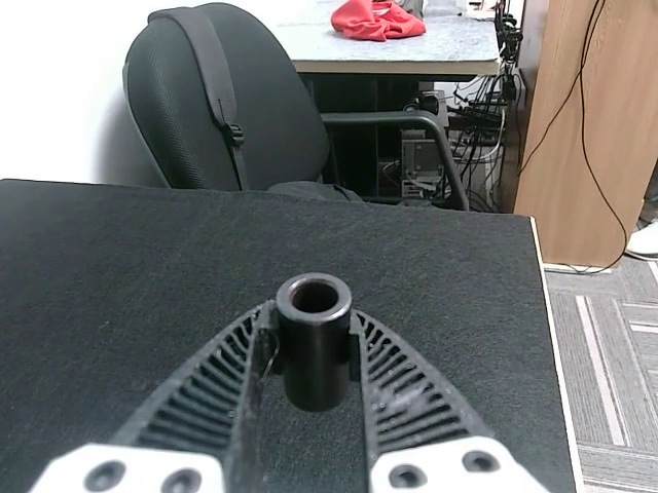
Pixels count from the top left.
Can you measure the black sleeve at (314, 344) to the chair at (222, 99)?
A: 72.1 cm B: 119.3 cm C: 43.5 cm
Answer: A
Please work out how wide the black sleeve is.
Answer: 1.8 cm
Figure out the length of the black sleeve.
A: 4.0 cm B: 7.5 cm
Answer: A
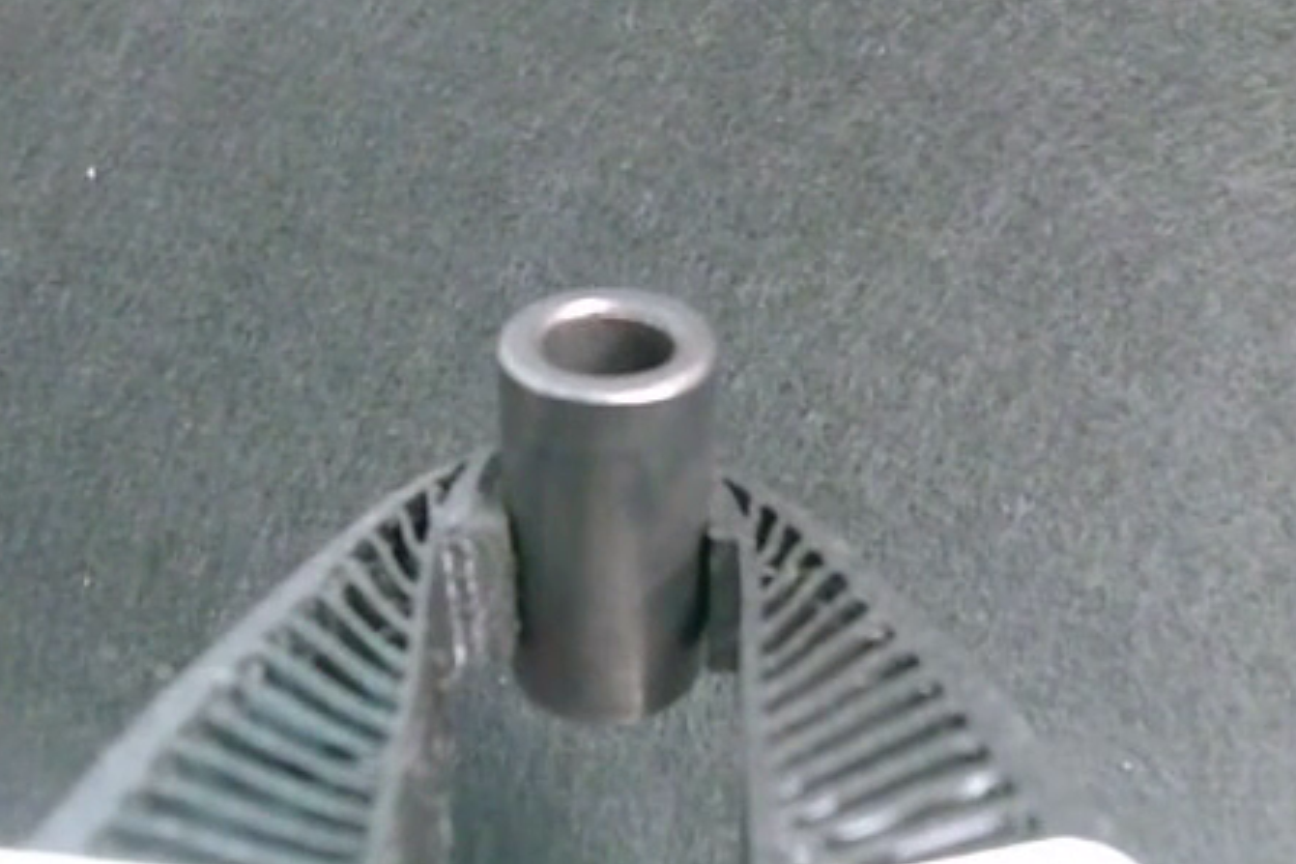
Please work out how wide the upright dark sleeve is.
A: 1.9 cm B: 4.1 cm
Answer: A
Figure out the length of the upright dark sleeve.
A: 4.2 cm B: 8.5 cm
Answer: A
